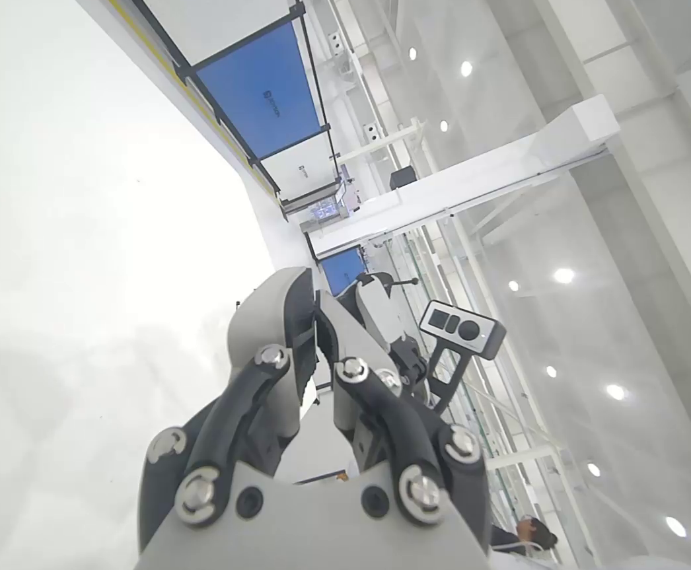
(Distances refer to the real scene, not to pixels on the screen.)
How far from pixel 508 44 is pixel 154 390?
15.445 feet

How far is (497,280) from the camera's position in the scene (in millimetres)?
4703

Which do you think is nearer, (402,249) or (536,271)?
(536,271)

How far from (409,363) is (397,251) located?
479.4 centimetres

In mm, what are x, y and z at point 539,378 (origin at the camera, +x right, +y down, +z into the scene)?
(2612, 1272, 4461)

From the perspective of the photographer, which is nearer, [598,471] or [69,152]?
[69,152]

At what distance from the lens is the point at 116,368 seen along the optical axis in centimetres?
19.7

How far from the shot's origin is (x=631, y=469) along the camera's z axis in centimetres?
364.8

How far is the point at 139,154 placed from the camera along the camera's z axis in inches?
11.95

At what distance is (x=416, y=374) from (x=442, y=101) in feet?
16.86

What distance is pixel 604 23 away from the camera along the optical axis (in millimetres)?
2982

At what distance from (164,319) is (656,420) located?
180.25 inches

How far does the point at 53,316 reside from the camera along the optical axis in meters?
0.16

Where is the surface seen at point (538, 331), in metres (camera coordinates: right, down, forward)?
(2.512, 0.603, 4.292)

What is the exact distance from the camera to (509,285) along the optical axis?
452.5 centimetres

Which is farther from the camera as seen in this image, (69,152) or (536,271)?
(536,271)

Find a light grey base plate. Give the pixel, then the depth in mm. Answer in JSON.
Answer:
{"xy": [305, 557], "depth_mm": 50}

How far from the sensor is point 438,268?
16.333 ft
